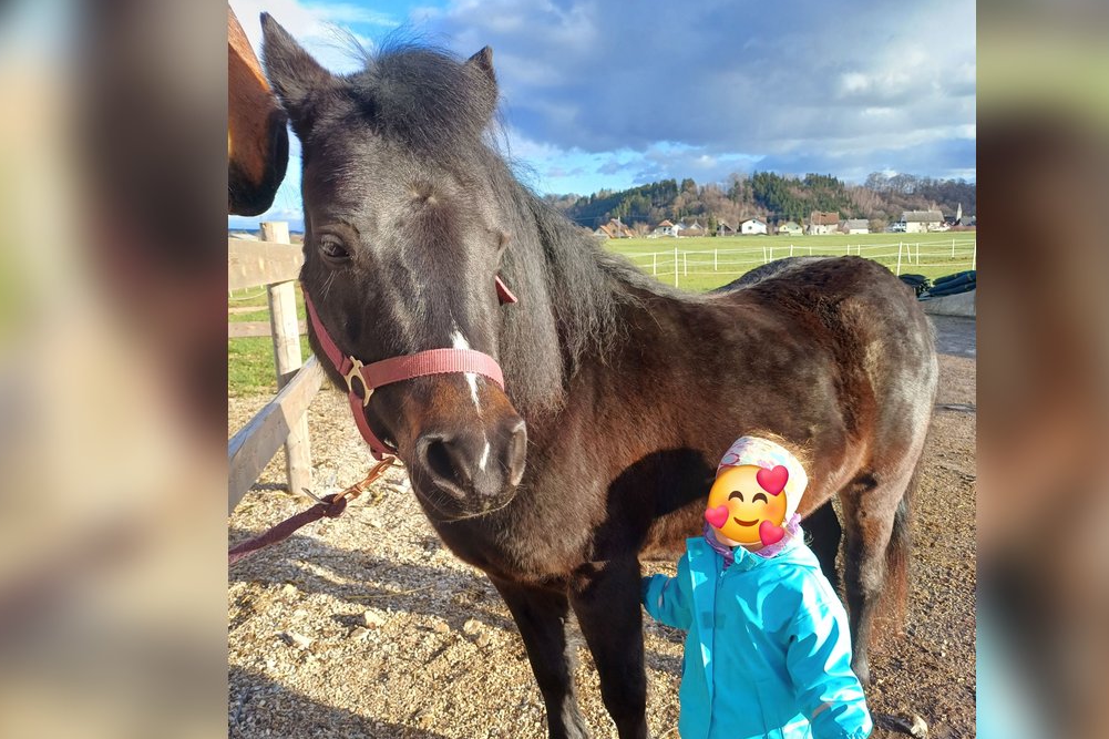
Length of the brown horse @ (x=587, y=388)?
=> roughly 146 cm
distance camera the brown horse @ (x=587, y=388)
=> roughly 141 cm
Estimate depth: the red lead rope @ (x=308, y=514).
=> roughly 151 cm
